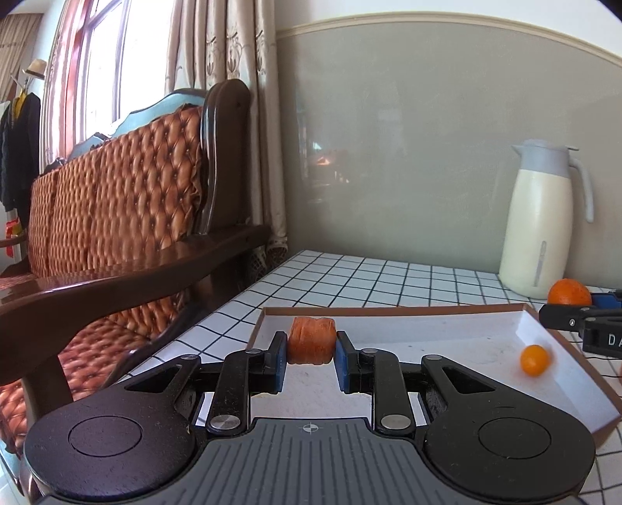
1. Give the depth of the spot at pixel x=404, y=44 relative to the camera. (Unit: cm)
46.8 centimeters
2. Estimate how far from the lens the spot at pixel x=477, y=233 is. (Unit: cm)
54.5 centimeters
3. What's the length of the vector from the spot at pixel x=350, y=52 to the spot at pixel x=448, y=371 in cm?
68.0 centimeters
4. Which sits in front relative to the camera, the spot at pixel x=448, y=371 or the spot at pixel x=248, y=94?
the spot at pixel x=448, y=371
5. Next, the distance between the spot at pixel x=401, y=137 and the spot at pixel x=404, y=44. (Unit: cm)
22.5 centimeters
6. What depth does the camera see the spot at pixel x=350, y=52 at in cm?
52.0 centimeters
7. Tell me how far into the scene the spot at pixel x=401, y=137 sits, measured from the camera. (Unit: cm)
55.0 centimeters
